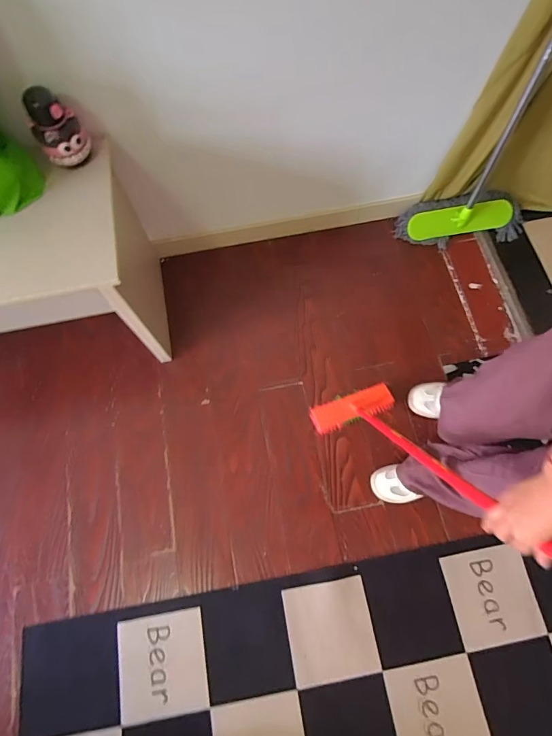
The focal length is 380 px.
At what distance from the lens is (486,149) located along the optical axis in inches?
45.37

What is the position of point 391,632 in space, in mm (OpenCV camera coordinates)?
(301, 691, 992)

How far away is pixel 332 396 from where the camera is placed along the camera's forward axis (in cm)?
120.9

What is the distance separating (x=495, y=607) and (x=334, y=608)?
0.427 metres

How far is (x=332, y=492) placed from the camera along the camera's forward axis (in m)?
1.118

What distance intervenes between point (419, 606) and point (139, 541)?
790 mm

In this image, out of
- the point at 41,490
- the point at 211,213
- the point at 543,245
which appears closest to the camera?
the point at 41,490

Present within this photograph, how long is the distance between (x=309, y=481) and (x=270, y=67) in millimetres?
1035

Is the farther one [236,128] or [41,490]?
[41,490]

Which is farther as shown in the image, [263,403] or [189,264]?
[189,264]

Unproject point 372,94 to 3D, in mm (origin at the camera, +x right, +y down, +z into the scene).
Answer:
(238, -675, 939)

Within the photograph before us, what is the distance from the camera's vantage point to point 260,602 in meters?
1.025

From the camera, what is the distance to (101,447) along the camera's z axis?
1.168m

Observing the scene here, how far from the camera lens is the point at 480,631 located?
3.266 ft

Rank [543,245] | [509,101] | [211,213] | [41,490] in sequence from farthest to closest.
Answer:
1. [543,245]
2. [211,213]
3. [41,490]
4. [509,101]

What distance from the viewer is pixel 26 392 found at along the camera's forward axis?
4.138 ft

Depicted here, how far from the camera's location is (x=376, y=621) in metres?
1.006

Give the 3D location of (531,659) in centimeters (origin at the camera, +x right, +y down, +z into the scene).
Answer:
(65.4, 74.5, 97.0)

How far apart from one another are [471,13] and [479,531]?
1.275m

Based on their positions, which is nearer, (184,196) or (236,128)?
(236,128)

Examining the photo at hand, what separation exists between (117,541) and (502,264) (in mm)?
1559

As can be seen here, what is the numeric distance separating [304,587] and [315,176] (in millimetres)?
1225

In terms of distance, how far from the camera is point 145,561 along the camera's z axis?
1067mm
